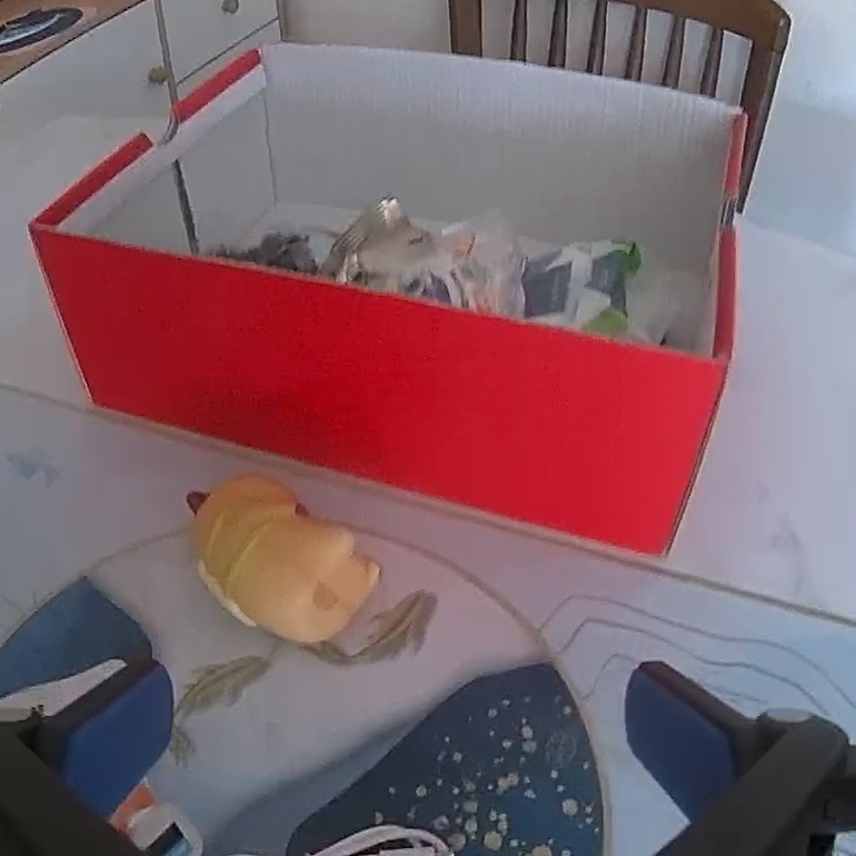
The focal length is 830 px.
If you cut the picture in two and binned the half with the yellow plush toy, which half, left or right, did you bin? Answer: Left
Suppose the yellow plush toy gets bumped leftward in the photo. Does that move it toward the centre? Answer: No
